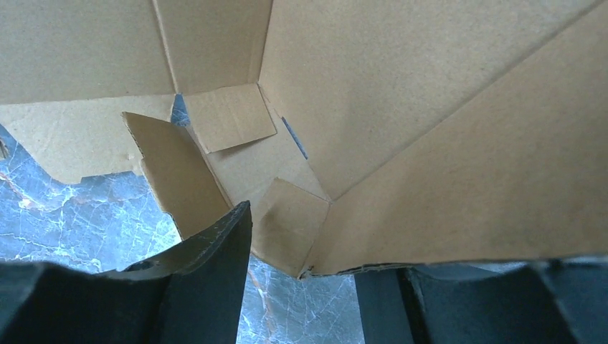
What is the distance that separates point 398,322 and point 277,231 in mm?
100

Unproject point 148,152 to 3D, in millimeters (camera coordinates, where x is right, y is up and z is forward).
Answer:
(-72, 10, 144)

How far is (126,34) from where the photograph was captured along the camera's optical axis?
5.52 inches

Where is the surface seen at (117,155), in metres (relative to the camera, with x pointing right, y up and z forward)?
(-0.106, 0.010, 0.176)

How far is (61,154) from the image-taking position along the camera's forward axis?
0.549 feet

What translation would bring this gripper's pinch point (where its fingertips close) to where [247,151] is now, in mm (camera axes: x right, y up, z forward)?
(-31, 30, 38)

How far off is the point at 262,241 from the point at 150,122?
0.085m

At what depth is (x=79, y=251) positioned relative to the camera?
0.602ft

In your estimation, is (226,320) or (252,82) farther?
(252,82)

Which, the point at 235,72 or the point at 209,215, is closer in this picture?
the point at 209,215

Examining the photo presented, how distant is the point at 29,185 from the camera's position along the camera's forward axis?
0.626 ft

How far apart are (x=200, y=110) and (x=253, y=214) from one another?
0.227 ft

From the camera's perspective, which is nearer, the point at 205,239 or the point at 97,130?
the point at 205,239

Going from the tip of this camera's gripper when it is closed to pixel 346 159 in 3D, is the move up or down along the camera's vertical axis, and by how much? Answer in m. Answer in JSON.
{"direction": "up", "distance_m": 0.023}

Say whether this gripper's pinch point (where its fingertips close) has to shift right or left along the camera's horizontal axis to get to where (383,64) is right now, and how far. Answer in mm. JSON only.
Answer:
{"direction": "right", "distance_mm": 30}

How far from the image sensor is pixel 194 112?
0.181m

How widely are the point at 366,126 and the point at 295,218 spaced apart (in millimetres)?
68

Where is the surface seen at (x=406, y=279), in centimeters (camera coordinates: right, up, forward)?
(2.3, -2.4, 6.9)

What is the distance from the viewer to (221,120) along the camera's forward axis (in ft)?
0.603

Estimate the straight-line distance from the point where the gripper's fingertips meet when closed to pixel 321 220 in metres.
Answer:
0.028

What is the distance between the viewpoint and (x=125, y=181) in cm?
19.0

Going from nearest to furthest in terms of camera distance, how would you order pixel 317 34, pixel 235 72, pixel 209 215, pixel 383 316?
pixel 383 316
pixel 317 34
pixel 209 215
pixel 235 72

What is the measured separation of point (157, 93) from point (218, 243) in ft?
0.410

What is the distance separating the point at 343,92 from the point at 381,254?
7.3 cm

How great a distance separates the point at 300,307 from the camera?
0.175 metres

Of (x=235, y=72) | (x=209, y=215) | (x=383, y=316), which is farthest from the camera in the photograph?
(x=235, y=72)

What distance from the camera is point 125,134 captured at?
0.576ft
